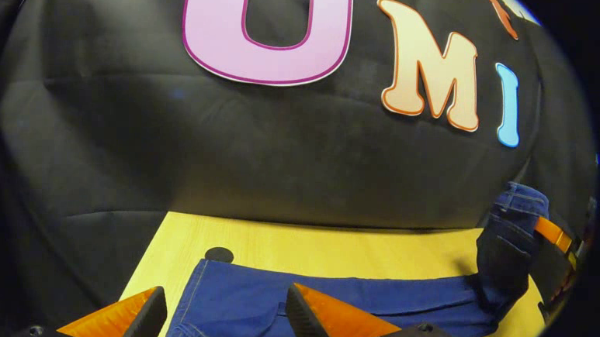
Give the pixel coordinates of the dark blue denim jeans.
(275, 311)
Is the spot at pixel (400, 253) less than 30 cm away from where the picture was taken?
No.
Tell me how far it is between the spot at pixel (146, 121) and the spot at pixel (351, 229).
53.1 cm.
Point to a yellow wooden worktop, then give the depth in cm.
(321, 252), 48.7 cm
